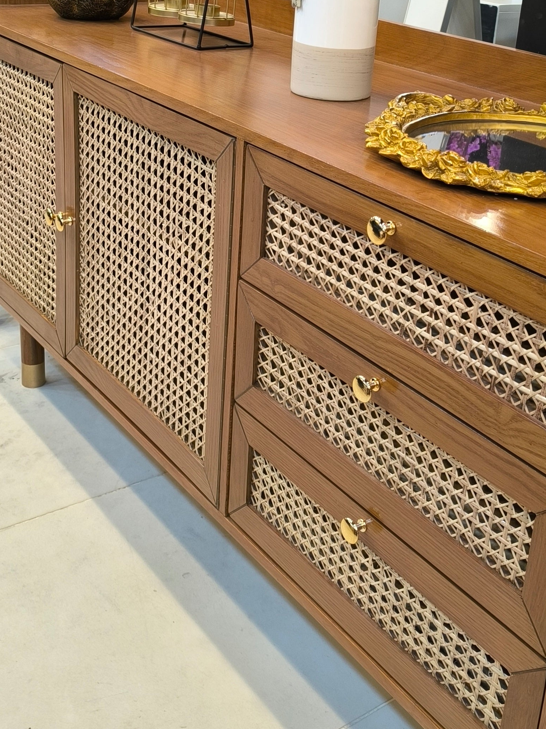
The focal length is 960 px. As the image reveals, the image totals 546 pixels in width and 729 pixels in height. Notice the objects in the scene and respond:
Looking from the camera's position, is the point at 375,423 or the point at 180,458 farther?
the point at 180,458

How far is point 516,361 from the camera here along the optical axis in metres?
1.01

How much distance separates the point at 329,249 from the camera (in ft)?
4.07

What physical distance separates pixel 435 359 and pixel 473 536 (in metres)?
0.21

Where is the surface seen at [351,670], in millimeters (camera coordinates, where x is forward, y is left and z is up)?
(1666, -131, -494)

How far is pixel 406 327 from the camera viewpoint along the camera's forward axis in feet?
3.74

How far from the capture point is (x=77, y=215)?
6.12ft

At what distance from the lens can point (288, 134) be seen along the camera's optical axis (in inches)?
50.7

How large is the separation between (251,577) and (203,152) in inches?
32.6

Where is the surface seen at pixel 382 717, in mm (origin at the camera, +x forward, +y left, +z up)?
(1580, -172, -538)

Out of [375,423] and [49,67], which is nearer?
[375,423]

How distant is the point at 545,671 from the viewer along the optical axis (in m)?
1.06

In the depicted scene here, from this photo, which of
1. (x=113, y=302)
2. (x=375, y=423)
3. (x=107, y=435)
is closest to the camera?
(x=375, y=423)

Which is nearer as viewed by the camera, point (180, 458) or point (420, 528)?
point (420, 528)

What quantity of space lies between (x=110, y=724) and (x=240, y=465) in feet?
1.38

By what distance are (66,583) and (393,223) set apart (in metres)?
1.03

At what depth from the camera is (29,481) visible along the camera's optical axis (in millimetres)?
2067

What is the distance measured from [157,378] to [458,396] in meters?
0.76

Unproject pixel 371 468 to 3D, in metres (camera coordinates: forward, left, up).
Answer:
(1.27, -0.13, -0.13)

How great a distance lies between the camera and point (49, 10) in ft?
7.22

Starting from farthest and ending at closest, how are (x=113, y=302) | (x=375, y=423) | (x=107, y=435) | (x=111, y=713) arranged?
(x=107, y=435)
(x=113, y=302)
(x=111, y=713)
(x=375, y=423)

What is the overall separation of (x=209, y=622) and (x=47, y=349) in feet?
2.51

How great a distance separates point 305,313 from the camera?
1.30 metres
